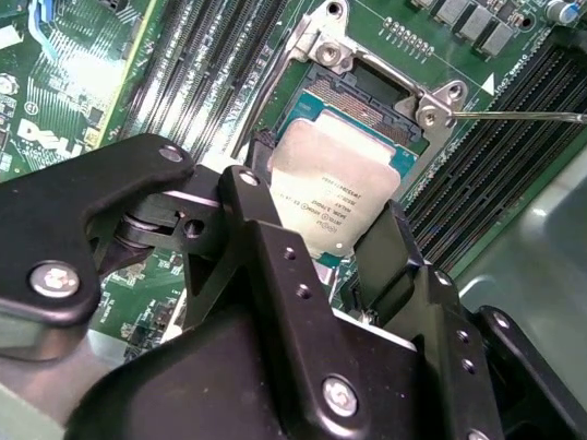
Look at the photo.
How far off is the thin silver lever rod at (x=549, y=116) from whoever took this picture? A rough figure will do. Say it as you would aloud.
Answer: thirteen centimetres
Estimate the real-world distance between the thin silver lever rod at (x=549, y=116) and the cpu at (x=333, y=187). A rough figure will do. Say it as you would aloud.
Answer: seven centimetres
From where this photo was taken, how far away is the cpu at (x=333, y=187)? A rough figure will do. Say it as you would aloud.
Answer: fifteen centimetres
